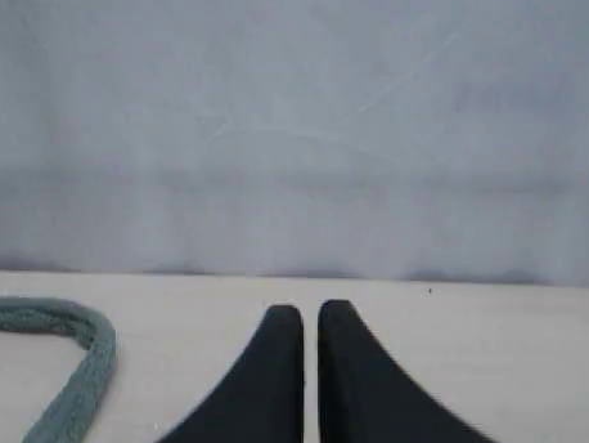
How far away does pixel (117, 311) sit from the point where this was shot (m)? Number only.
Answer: 0.654
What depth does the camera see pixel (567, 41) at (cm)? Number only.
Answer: 64.1
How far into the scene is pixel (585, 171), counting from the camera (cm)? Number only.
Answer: 69.4
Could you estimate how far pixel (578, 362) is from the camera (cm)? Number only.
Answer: 58.9
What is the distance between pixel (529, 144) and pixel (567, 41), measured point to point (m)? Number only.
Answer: 0.110
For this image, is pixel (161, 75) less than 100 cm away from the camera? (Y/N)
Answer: Y
